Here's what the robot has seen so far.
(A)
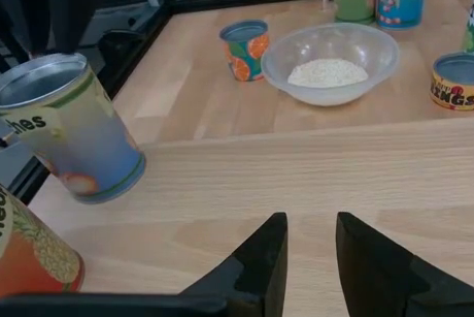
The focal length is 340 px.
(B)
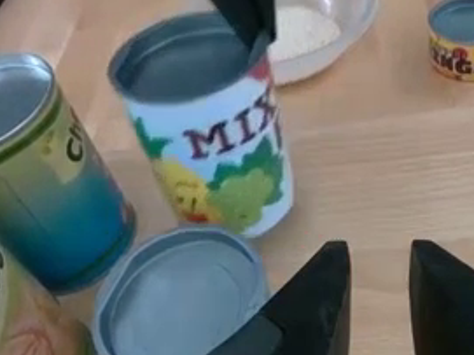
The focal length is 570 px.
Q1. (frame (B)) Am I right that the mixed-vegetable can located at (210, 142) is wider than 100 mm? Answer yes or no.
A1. No.

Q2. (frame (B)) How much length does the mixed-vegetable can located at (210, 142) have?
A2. Around 105 mm, longest side.

